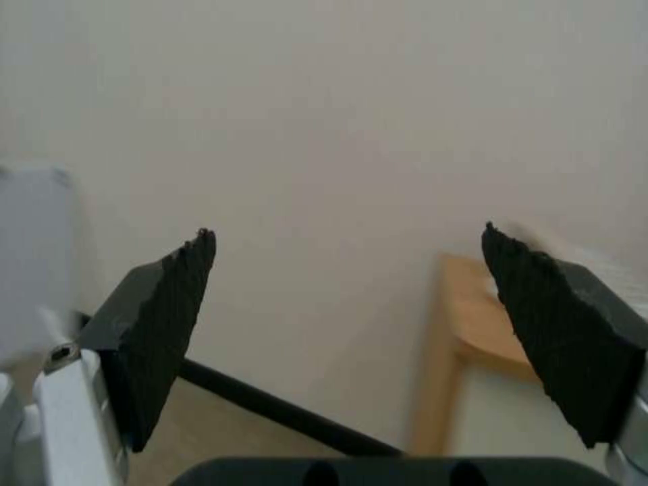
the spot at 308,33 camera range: 26 inches
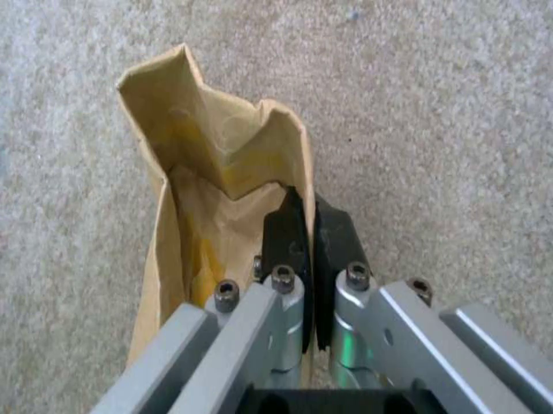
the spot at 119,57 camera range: 8 inches
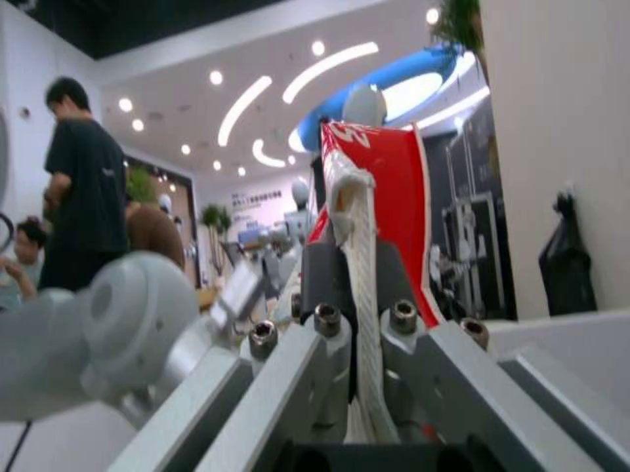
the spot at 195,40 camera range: 187 inches
